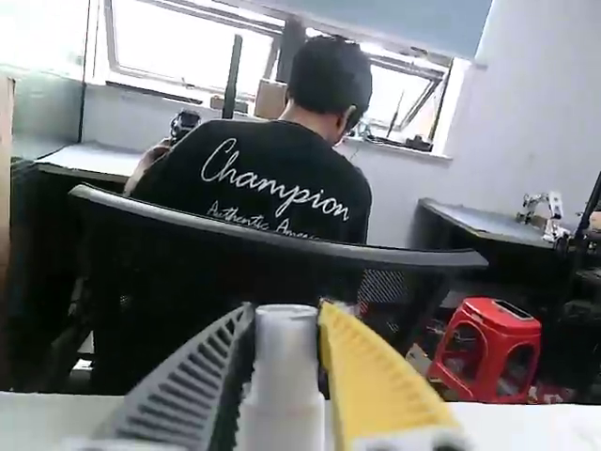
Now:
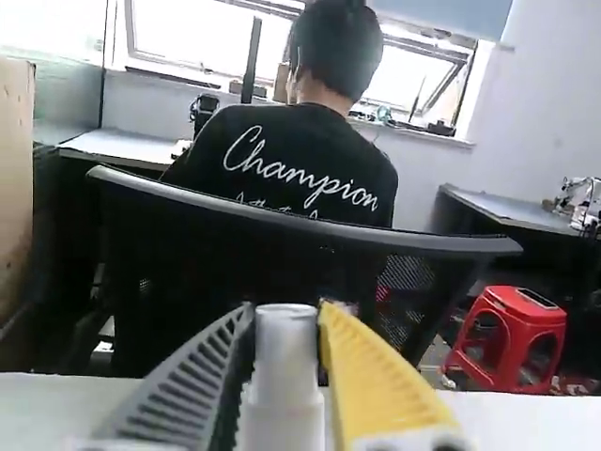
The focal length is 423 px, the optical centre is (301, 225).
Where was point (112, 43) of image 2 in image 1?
[92, 57]
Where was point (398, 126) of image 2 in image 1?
[377, 141]
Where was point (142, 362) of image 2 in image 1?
[123, 378]
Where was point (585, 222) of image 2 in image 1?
[557, 234]
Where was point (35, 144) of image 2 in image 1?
[13, 159]
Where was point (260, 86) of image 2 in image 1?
[242, 102]
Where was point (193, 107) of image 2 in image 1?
[175, 123]
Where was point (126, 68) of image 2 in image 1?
[106, 82]
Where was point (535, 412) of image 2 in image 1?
[508, 421]
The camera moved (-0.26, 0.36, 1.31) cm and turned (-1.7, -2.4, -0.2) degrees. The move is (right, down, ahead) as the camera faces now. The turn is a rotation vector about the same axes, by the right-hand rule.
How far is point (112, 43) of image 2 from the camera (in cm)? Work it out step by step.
Same point in image 1: (92, 57)
Lens distortion: small
Corrected for the turn = (92, 57) rotated by (1.7, 2.4, 0.2) degrees = (112, 45)
Parallax in y = 45 - 43 = 2 px, too small to triangulate
Depth by eye ~ 145.0 cm
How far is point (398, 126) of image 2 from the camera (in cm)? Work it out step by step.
Same point in image 1: (377, 141)
Lens distortion: small
Corrected for the turn = (377, 141) rotated by (1.7, 2.4, 0.2) degrees = (396, 127)
Parallax in x = 396 - 398 = -2 px, too small to triangulate
Depth by eye ~ 168.0 cm
